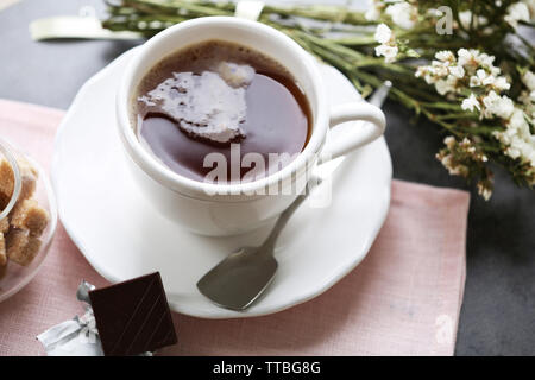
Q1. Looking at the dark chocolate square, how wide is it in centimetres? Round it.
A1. 3 cm

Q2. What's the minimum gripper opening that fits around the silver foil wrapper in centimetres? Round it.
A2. 3 cm

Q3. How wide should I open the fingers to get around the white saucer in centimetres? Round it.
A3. 15 cm

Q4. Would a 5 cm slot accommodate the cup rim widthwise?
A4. No

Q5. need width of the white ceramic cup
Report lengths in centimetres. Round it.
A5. 9 cm

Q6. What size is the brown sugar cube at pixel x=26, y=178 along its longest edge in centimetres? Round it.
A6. 2 cm

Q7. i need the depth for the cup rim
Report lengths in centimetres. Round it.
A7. 38 cm

